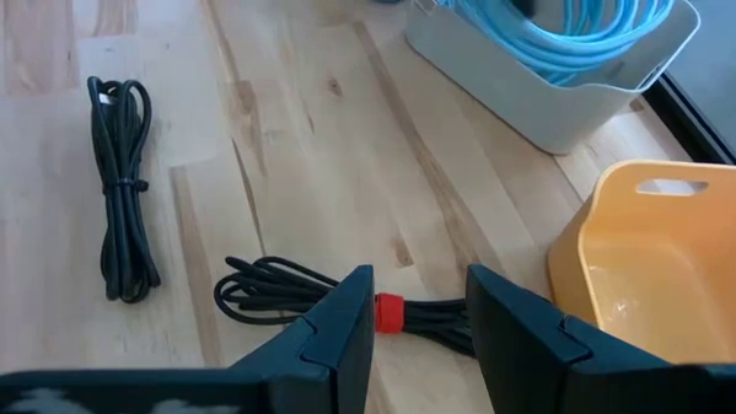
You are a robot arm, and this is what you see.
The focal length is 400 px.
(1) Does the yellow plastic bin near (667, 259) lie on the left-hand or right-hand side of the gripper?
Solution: Right.
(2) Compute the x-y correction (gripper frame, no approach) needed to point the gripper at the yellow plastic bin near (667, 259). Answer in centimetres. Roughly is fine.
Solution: Right 19 centimeters / down 7 centimeters.
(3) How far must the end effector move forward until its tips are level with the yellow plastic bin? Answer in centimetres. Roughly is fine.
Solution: Around 16 centimeters.
